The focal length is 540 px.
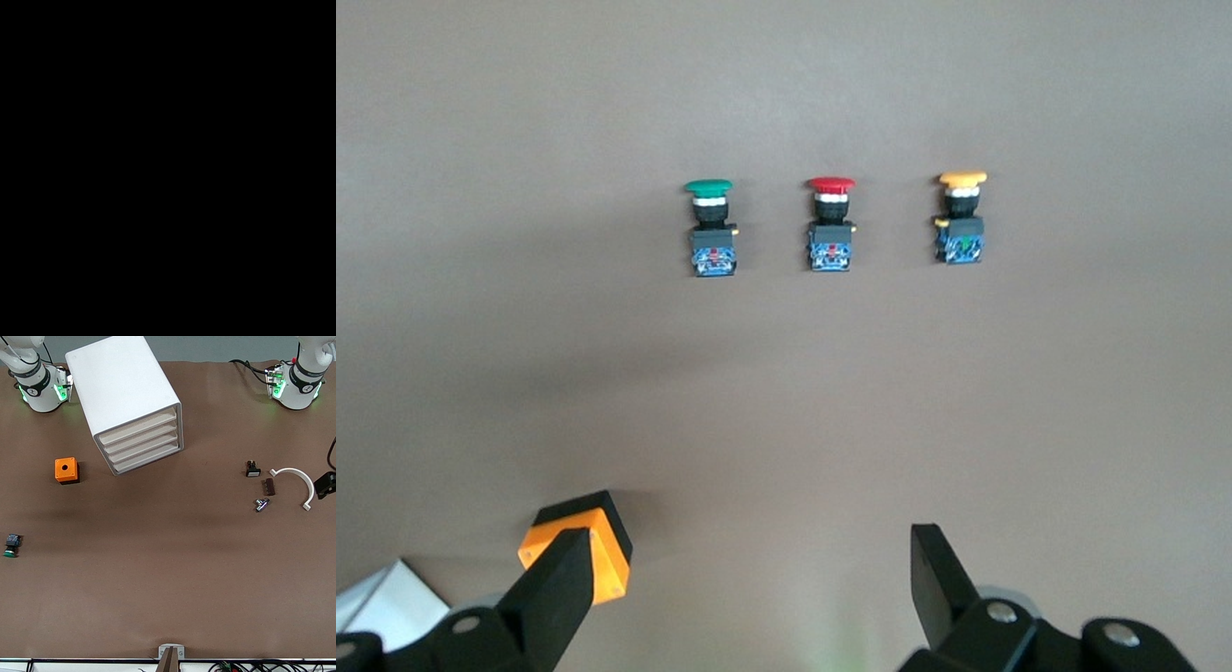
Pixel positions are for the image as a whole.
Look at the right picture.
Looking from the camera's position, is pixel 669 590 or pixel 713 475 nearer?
pixel 713 475

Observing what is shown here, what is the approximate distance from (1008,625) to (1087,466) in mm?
584

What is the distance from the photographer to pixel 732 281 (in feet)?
1.591

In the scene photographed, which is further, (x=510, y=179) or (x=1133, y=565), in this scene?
(x=1133, y=565)

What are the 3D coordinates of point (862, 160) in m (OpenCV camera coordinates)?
(0.064, -0.154, 0.466)

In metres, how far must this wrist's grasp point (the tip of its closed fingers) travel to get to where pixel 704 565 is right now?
0.455

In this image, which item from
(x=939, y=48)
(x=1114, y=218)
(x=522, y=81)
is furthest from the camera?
(x=1114, y=218)

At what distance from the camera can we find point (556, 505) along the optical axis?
1.726 feet

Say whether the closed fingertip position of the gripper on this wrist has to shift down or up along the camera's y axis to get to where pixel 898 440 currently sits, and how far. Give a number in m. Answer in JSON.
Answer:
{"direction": "down", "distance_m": 0.045}

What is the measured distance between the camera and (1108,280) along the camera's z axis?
0.531 m

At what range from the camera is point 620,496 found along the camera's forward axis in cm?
53.5

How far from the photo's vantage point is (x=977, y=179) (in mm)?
459

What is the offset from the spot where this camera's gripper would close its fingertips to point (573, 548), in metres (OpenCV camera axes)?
(-0.043, -0.007, -0.028)

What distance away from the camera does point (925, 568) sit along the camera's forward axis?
0.455 feet

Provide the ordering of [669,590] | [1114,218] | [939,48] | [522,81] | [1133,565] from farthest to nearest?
[1133,565]
[669,590]
[1114,218]
[939,48]
[522,81]

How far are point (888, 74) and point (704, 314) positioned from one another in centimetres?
25.7

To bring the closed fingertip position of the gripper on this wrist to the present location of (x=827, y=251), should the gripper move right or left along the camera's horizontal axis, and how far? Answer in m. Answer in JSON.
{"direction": "right", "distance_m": 0.044}

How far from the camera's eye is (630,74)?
424 millimetres

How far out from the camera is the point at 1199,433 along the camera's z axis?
0.603m

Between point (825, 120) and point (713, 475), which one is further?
point (713, 475)

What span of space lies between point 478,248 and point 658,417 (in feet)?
0.694

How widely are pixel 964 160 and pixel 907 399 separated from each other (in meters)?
0.232

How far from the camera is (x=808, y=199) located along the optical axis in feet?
1.546

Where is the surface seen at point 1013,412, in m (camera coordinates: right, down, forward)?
(0.235, 0.077, 0.563)

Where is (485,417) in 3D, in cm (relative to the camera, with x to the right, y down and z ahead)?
(-27.7, 7.2, 49.2)

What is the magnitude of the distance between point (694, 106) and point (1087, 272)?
1.304 ft

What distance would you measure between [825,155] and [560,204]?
0.225 metres
